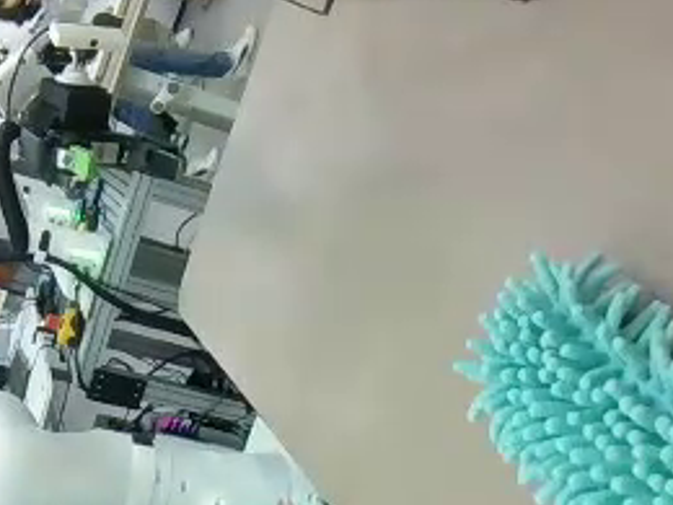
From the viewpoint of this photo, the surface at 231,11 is 192.4 in away.
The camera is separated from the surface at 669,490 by 14.3 in.
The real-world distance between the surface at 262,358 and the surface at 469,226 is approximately 13.0 in.
